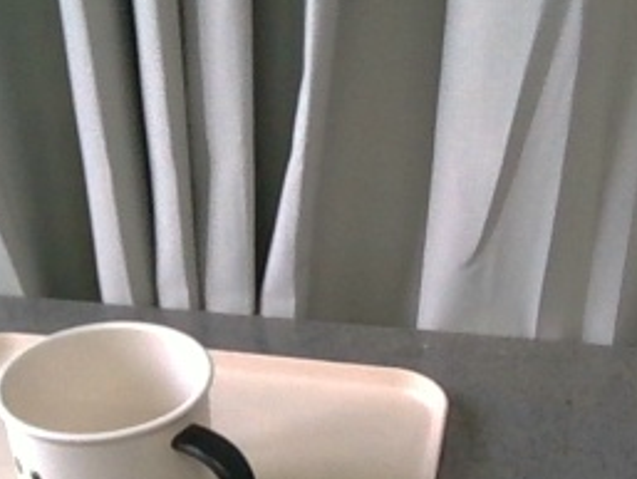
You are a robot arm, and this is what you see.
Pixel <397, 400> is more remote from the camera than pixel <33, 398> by 118 mm.
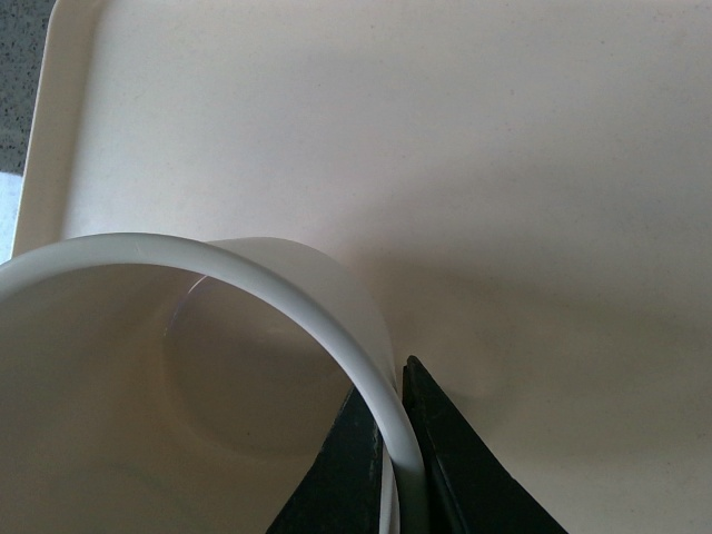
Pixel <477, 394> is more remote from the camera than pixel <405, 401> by 66 mm.
